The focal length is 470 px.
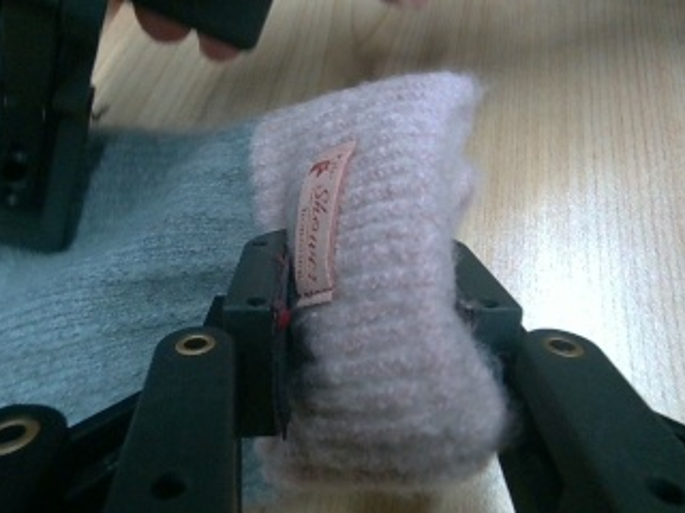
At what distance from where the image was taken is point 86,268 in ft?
0.38

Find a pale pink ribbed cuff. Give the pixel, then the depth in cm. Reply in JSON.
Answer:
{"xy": [390, 321], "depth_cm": 7.4}

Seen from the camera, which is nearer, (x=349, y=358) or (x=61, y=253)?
(x=349, y=358)

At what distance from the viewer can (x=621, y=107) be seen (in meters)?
0.15

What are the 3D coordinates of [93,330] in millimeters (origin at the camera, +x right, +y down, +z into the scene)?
(-61, 18, 109)

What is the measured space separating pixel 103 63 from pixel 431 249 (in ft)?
0.57

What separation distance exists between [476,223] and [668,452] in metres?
0.09

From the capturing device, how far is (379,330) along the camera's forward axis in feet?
0.24

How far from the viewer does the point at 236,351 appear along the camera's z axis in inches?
2.71

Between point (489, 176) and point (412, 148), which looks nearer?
point (412, 148)

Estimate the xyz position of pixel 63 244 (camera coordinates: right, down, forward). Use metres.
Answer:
(-0.075, -0.003, 0.119)

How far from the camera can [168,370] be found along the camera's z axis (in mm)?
62

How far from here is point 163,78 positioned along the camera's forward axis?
177 mm

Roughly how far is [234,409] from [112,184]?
0.339 ft

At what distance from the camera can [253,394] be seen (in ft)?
0.24

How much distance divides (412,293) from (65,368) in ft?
0.28

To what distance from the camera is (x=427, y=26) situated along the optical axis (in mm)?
178
